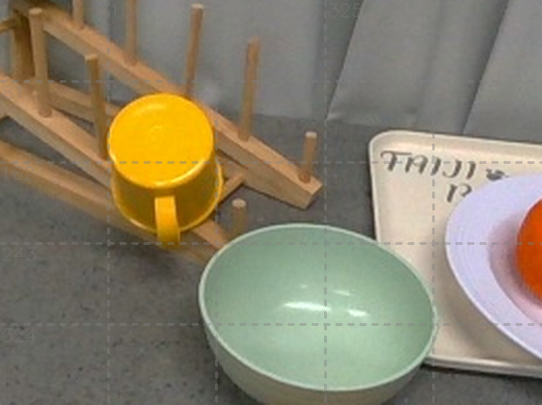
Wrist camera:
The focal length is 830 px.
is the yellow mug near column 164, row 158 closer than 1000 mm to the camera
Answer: yes
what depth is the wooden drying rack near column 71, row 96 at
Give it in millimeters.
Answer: approx. 745 mm
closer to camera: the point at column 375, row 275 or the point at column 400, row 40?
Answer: the point at column 375, row 275
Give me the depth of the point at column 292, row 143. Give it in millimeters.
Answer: approx. 734 mm
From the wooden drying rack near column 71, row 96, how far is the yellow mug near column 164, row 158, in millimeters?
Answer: approx. 273 mm
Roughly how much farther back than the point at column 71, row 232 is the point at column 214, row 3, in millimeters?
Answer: approx. 111 mm
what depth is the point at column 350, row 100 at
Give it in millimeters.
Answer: approx. 759 mm
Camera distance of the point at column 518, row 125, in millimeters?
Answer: approx. 761 mm
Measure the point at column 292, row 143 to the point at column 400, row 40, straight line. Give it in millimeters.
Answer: approx. 128 mm
